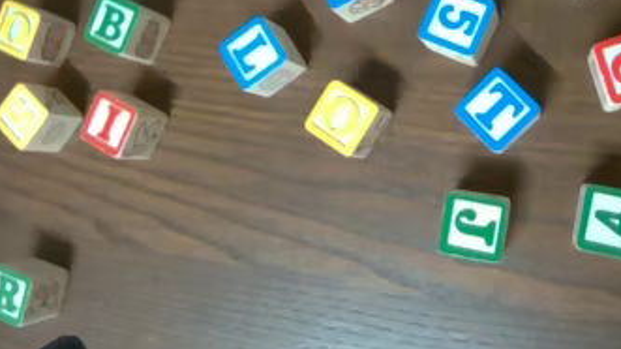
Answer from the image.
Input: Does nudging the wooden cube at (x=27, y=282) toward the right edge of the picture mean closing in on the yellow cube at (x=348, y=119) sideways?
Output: Yes.
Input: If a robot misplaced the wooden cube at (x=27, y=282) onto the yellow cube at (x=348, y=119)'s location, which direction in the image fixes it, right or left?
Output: Left.
